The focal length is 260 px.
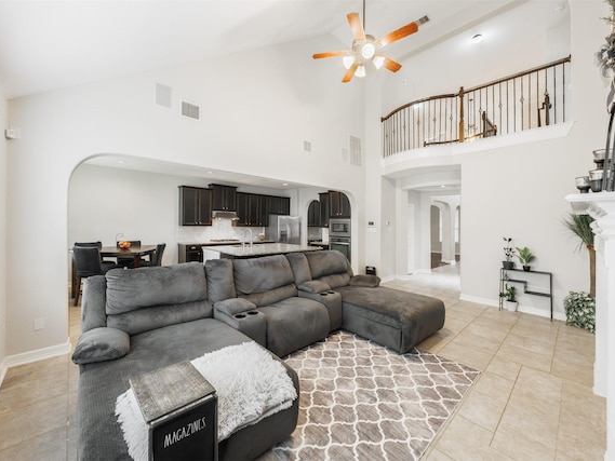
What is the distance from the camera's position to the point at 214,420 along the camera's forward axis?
1143 millimetres

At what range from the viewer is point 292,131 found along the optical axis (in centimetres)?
502

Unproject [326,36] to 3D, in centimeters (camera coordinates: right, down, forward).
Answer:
(44, -437, 583)

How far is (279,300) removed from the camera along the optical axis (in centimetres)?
326

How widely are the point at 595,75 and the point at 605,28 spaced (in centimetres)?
55

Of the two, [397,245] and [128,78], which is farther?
[397,245]

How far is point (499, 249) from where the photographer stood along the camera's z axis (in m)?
4.53

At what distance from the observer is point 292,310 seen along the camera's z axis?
2871 mm

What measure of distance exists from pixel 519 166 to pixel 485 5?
3097 millimetres

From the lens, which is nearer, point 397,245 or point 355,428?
point 355,428

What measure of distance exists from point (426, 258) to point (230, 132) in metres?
6.33

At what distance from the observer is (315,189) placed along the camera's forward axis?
772 cm

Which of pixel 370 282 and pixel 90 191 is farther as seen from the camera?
pixel 90 191

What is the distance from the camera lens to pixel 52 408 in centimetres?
202

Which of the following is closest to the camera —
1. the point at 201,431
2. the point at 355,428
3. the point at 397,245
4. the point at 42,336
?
the point at 201,431

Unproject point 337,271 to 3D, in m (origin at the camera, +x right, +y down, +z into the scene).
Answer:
(0.47, 0.65, 4.08)

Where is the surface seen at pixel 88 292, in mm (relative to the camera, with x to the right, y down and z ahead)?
(-1896, 532, 2236)

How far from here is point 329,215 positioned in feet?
23.8

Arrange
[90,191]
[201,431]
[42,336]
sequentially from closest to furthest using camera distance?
[201,431]
[42,336]
[90,191]

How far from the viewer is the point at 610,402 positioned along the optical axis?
1322 mm

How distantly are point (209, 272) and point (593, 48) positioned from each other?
579 cm

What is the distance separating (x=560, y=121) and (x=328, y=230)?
17.6ft

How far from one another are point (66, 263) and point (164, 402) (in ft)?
8.81
